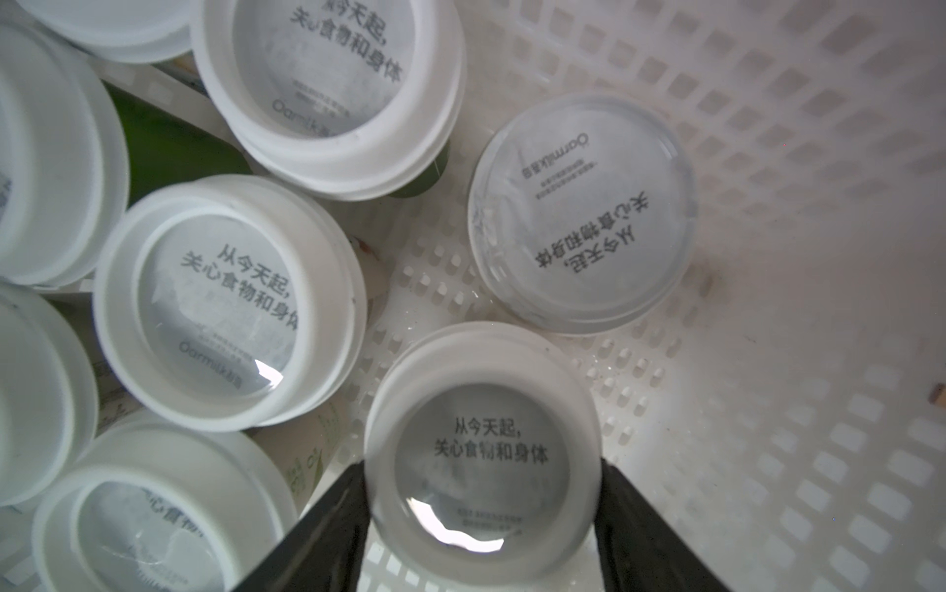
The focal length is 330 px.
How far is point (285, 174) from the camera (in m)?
0.091
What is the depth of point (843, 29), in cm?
7.6
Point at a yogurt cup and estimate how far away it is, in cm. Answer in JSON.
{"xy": [336, 81], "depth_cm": 8.9}
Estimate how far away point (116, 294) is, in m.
0.091
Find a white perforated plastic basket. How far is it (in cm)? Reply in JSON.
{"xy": [773, 424], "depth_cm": 12.3}
